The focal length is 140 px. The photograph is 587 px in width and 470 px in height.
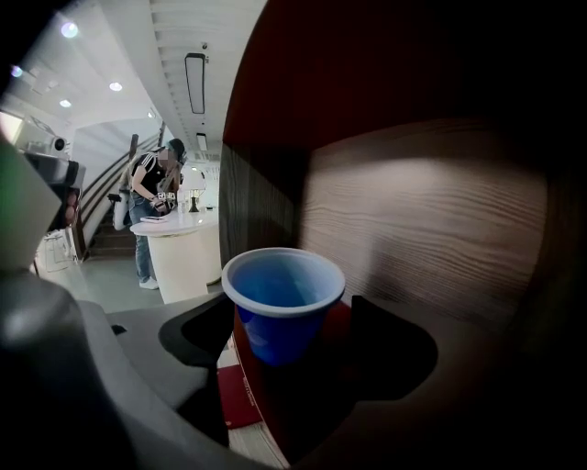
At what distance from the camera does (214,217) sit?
90.0 centimetres

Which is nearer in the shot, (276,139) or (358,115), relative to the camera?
(358,115)

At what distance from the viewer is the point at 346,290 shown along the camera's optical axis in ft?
0.516

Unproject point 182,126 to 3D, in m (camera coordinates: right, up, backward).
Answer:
(-2.648, 2.521, -2.260)

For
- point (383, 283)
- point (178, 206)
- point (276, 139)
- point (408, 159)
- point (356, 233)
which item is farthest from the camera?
point (178, 206)

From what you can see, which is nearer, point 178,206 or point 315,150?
point 315,150

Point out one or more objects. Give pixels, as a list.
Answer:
- wood-grain back wall (432, 220)
- blue cup (283, 303)

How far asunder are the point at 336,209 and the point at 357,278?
8.8 cm

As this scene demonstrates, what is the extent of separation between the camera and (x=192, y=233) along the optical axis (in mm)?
626

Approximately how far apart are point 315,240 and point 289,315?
145 millimetres

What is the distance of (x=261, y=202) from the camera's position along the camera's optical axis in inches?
9.02

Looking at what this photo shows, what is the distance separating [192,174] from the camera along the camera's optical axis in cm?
98.7

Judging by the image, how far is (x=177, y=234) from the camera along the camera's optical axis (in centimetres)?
55.4

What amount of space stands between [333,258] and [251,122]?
0.192 metres

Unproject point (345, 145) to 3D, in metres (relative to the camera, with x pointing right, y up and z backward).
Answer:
(0.065, 0.108, -0.150)

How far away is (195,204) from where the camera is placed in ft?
3.573

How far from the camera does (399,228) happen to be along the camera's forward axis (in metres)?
0.104

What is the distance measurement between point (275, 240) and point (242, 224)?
69 mm
